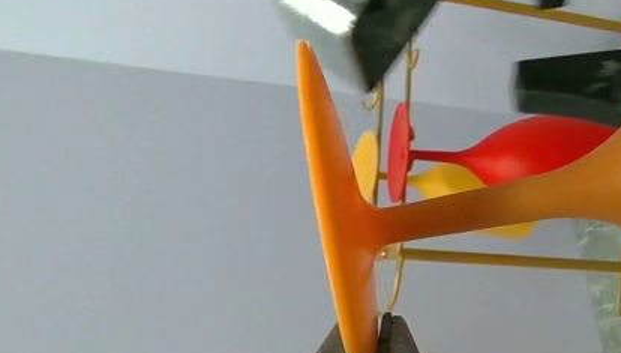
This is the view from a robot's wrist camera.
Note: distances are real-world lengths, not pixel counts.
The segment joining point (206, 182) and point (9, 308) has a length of 25.0 cm.
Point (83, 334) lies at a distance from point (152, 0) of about 39.0 cm.
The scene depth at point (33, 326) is 68.7 cm.
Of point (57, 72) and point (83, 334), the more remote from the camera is point (57, 72).
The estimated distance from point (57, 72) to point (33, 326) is 34.0 cm.
